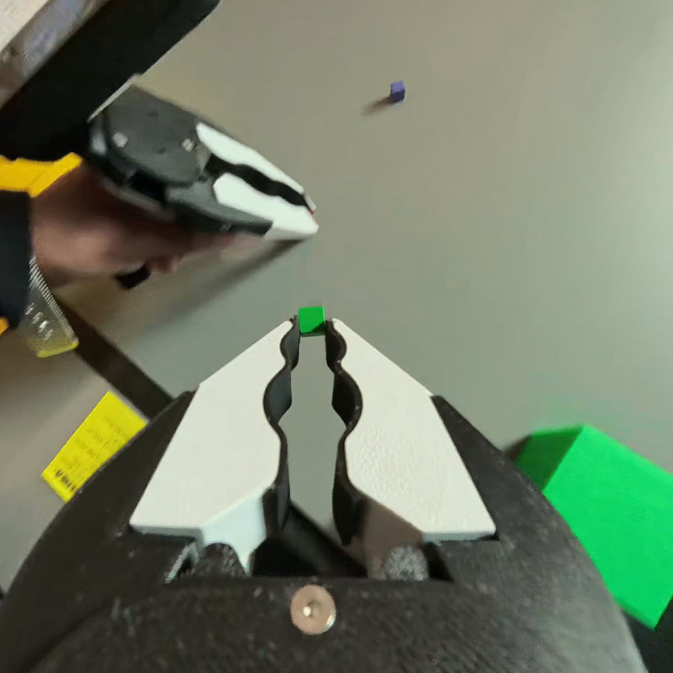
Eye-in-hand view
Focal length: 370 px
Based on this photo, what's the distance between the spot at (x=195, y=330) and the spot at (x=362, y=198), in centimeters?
~17.0 centimeters
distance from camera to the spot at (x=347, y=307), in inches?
The spot at (x=347, y=307) sits about 11.0 inches away.
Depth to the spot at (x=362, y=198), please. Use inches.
12.0 inches or so.
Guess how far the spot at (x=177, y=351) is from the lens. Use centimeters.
Around 28.1 centimeters.
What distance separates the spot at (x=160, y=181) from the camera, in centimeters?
Close to 18.2 centimeters.
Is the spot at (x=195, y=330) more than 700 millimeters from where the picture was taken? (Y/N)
N
